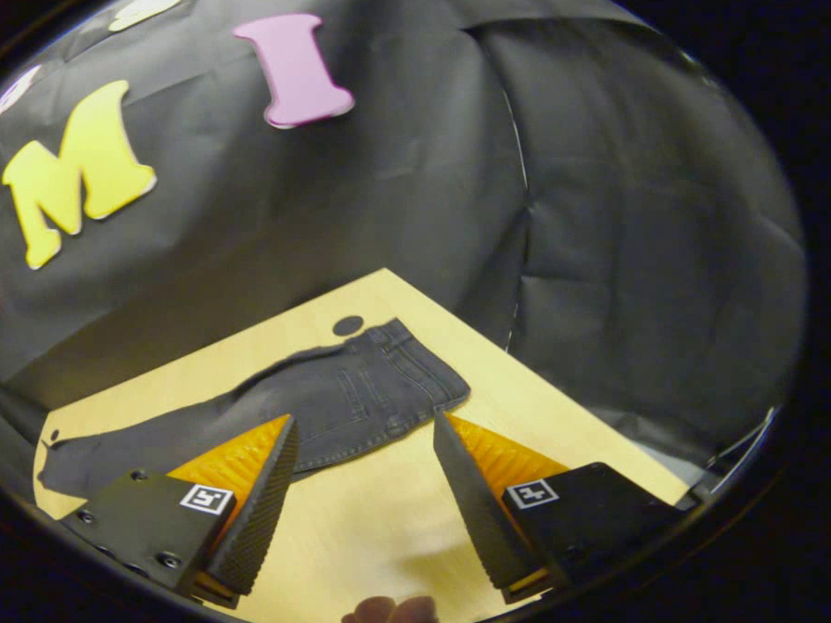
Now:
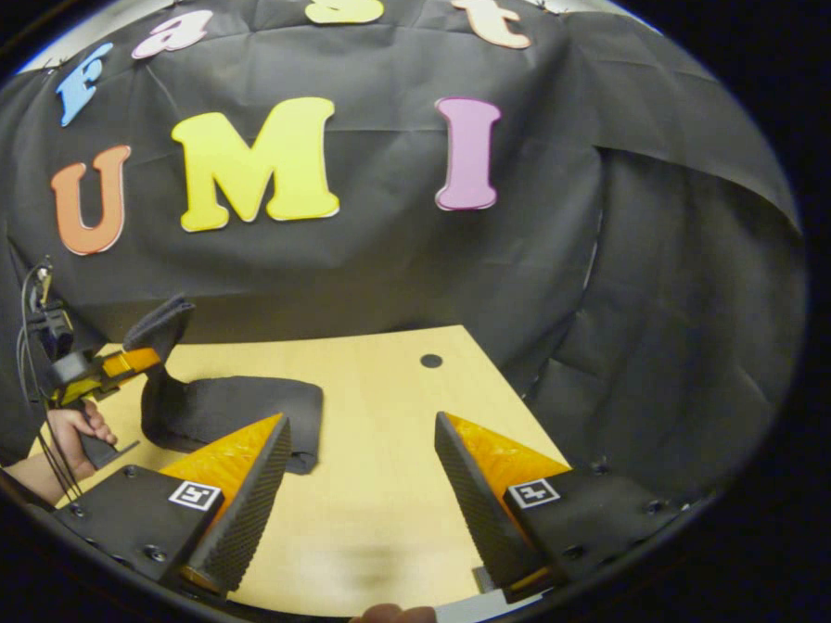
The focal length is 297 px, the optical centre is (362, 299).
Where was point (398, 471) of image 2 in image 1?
[326, 513]
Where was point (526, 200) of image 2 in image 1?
[400, 96]
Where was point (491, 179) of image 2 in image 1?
[335, 80]
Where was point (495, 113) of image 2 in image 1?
[313, 20]
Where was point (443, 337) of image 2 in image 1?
[363, 291]
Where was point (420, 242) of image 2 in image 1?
[271, 178]
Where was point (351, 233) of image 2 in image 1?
[179, 198]
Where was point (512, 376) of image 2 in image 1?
[479, 315]
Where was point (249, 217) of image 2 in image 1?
[75, 229]
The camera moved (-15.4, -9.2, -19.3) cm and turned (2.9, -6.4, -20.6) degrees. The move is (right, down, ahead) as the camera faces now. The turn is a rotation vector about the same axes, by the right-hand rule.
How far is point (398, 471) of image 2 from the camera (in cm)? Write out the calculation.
Same point in image 1: (326, 513)
Lens distortion: too large to triangulate
Depth ≈ 40.5 cm
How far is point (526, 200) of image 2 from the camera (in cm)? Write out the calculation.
Same point in image 1: (400, 96)
Lens distortion: too large to triangulate
Depth ≈ 64.1 cm
